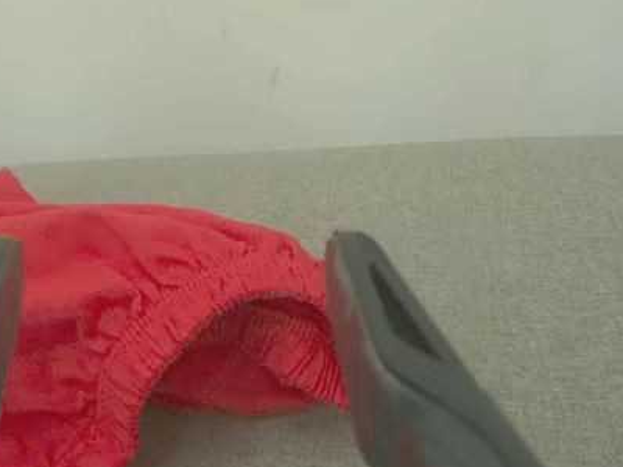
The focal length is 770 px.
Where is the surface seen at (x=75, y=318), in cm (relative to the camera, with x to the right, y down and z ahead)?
(-6.2, 2.2, 19.4)

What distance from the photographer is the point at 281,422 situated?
239mm

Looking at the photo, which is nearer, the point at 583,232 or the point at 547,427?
the point at 547,427

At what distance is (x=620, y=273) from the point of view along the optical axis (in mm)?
296

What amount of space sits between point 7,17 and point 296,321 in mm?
473

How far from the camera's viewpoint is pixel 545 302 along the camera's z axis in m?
0.282

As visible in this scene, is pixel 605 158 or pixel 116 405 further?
pixel 605 158

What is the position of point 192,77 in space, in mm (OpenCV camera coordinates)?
(-92, -122, 581)

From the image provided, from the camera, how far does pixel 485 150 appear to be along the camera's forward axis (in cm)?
41.0

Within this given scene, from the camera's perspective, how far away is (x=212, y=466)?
0.227 metres

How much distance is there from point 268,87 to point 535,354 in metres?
0.370

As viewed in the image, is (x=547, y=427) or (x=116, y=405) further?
(x=547, y=427)

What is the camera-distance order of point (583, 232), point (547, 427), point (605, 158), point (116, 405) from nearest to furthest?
point (116, 405), point (547, 427), point (583, 232), point (605, 158)

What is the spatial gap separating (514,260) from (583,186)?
2.96 inches

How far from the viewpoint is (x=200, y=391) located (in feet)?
0.746

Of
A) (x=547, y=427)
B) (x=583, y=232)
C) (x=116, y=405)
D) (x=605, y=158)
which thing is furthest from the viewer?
(x=605, y=158)

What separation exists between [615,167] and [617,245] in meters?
0.076

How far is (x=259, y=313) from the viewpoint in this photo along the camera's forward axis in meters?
0.211

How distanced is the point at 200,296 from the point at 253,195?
0.628 feet

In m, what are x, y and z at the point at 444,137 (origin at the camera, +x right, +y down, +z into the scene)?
(0.098, -0.072, 0.583)

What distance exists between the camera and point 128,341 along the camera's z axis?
0.194 m

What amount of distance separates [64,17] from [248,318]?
43.8 cm

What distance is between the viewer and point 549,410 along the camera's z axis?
23.7 cm
